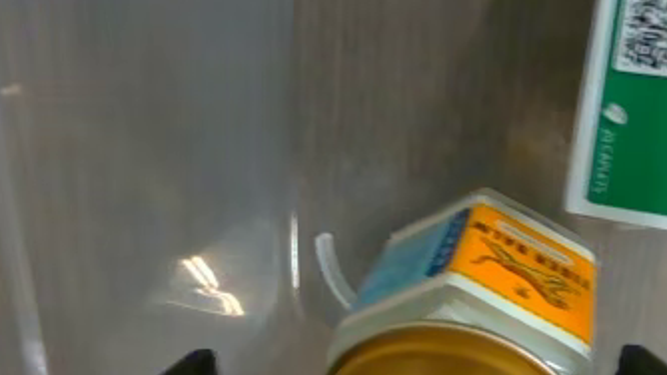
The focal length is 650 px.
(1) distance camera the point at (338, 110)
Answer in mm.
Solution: Around 136 mm.
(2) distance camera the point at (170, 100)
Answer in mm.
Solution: Around 153 mm.
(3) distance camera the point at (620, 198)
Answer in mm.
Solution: Around 85 mm.
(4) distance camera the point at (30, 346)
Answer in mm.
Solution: Around 209 mm.
